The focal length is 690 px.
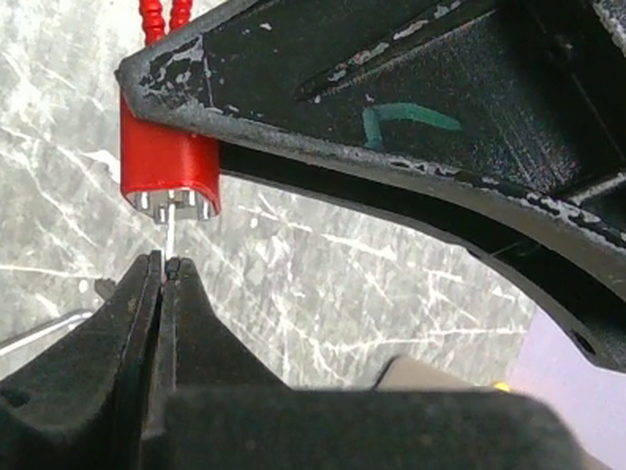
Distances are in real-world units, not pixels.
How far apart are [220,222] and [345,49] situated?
1.254 ft

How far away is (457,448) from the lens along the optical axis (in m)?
0.034

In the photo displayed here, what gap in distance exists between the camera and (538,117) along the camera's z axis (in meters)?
0.129

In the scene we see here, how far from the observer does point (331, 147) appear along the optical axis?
128 millimetres

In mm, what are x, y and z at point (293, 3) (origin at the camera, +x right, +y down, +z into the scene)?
(-4, -45, 133)

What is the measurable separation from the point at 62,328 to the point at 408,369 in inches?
13.78

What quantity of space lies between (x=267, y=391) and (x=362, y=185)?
0.133 meters

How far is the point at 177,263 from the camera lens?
13.3 centimetres

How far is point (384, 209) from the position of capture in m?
0.166

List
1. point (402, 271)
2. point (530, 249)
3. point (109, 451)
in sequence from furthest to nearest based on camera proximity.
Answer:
point (402, 271) > point (530, 249) > point (109, 451)

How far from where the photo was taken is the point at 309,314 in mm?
600

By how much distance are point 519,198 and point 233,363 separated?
5.8 cm

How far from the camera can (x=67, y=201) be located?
1.372 feet

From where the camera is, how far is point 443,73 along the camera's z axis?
0.430 feet

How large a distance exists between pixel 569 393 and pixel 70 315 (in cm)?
58.5

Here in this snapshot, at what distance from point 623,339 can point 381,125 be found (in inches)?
3.02

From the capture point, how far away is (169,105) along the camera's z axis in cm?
13.2

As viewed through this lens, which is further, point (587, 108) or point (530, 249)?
point (530, 249)

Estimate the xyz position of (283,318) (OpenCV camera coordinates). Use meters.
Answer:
(-0.027, 0.069, 0.582)

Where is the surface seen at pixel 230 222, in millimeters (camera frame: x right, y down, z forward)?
(-63, -10, 513)

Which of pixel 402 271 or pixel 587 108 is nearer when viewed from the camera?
pixel 587 108

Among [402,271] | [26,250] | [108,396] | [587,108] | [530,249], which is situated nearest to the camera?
[108,396]

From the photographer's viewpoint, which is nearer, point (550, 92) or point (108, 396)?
point (108, 396)
